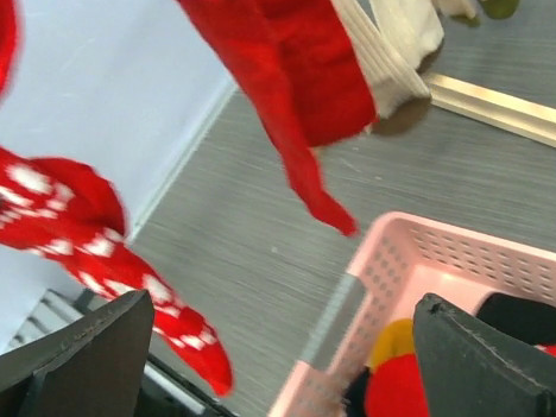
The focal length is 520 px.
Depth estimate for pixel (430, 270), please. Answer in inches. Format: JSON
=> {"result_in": 18.4}
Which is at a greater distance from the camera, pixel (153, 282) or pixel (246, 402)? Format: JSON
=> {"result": "pixel (246, 402)"}
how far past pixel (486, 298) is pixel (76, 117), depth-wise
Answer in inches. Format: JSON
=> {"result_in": 11.1}
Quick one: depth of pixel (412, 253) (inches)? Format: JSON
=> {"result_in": 18.1}
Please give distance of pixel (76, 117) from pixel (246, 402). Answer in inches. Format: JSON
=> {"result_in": 17.4}
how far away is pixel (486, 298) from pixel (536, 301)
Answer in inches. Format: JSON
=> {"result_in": 1.5}
